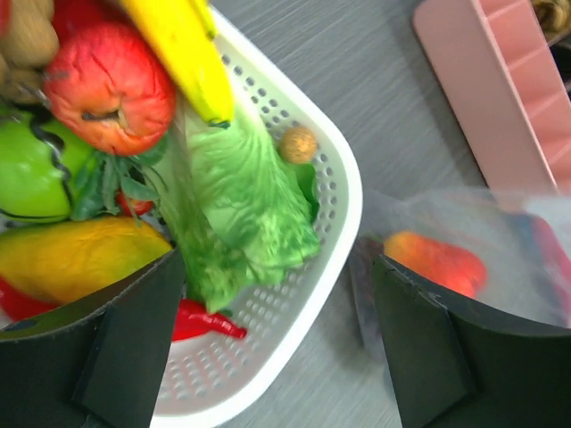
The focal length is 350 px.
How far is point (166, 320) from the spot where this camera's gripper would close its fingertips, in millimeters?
50

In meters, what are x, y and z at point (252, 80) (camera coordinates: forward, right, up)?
(0.253, -0.025, 0.098)

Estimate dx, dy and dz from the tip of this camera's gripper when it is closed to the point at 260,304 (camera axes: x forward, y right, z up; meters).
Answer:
(0.135, -0.018, -0.054)

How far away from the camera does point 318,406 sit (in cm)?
33.6

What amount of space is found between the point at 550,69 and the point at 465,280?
0.330 meters

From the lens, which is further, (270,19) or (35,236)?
(270,19)

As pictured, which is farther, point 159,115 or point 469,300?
point 159,115

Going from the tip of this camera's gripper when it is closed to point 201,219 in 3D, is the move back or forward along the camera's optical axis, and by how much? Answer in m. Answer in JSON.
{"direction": "forward", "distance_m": 0.069}

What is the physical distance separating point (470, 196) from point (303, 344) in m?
0.199

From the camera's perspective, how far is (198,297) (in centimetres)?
24.2

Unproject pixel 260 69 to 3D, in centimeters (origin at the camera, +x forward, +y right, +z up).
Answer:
(24.5, -1.8, 10.3)

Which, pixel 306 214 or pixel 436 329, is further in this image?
pixel 306 214

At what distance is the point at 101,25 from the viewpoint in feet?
0.569

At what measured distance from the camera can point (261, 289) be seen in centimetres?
29.7

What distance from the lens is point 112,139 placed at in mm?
190

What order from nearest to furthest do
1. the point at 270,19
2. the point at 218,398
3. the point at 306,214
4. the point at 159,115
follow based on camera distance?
1. the point at 159,115
2. the point at 218,398
3. the point at 306,214
4. the point at 270,19

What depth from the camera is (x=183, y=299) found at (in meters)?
0.248

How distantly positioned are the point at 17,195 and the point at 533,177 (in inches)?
18.45

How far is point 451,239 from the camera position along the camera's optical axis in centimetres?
26.4

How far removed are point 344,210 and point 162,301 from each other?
0.172 metres

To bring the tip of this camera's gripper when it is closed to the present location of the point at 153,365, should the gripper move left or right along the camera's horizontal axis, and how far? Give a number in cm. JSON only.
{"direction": "left", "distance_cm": 3.9}

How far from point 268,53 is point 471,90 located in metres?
0.237

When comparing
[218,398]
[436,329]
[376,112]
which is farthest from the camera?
[376,112]

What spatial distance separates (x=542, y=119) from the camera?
0.436 meters

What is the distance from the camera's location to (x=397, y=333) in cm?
11.4

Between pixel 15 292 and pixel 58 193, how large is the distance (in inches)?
2.52

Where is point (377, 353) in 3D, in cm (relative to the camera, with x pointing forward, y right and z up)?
(36.4, 9.5, -14.4)
